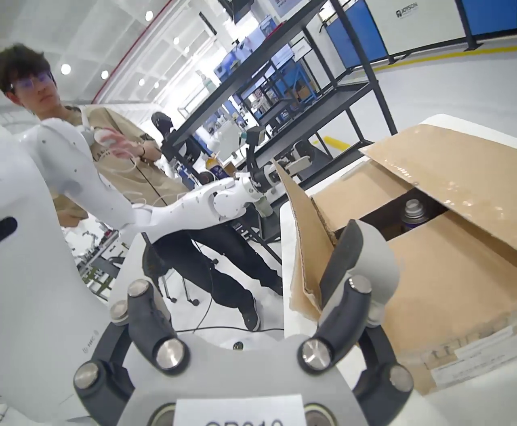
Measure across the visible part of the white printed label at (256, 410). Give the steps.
Real span ~ 3.6 cm
Opposite edges: (175, 410), (303, 410)
Span in the image = 303 - 175 = 128 px
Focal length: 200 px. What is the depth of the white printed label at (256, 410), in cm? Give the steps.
Depth = focal length * real span / span in the image = 200 * 3.6 / 128 = 5.6 cm
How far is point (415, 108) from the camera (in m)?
1.648
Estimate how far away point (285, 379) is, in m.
0.057
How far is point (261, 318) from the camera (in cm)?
120.5
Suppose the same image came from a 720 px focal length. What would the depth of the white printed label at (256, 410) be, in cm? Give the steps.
Depth = focal length * real span / span in the image = 720 * 3.6 / 128 = 20.2 cm
